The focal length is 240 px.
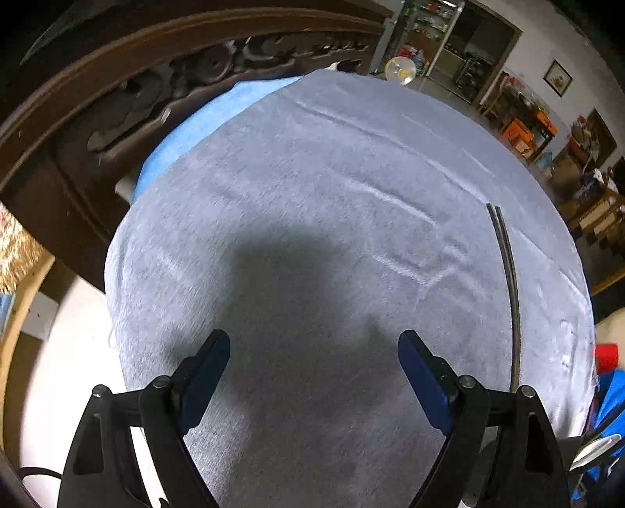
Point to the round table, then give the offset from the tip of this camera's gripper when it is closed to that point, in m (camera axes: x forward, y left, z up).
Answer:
[312,176], offset (0.084, -0.001, 0.123)

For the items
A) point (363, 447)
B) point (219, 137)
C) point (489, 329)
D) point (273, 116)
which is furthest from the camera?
point (273, 116)

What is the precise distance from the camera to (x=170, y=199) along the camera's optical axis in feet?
0.574

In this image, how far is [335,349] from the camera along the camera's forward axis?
0.155m

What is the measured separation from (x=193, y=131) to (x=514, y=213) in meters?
0.479

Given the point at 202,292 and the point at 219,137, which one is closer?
the point at 202,292

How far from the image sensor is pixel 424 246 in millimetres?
207

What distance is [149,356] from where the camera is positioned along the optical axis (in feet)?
0.413

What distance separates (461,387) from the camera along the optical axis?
2.61 inches

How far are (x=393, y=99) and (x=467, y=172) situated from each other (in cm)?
20.4

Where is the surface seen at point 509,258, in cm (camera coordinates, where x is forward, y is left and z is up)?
(23.4, -25.8, 1.4)

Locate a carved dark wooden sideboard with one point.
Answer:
(129, 98)

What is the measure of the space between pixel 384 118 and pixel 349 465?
417mm

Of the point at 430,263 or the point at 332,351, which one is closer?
the point at 332,351

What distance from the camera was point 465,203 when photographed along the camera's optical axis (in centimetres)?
25.4

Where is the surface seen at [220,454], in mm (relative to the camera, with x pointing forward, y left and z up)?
(111, 58, -117)

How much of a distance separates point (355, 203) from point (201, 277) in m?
0.145

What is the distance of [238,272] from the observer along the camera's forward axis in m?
0.164

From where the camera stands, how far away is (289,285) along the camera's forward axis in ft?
0.548
